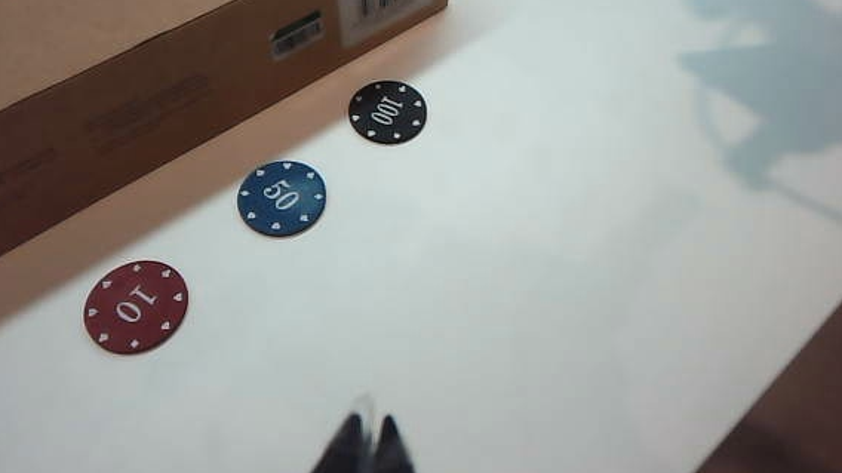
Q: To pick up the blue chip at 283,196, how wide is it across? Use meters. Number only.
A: 0.038
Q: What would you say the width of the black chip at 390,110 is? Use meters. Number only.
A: 0.038
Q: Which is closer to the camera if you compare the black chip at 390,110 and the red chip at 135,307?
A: red chip
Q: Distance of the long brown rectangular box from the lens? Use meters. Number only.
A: 0.265
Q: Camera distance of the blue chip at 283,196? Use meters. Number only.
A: 0.299
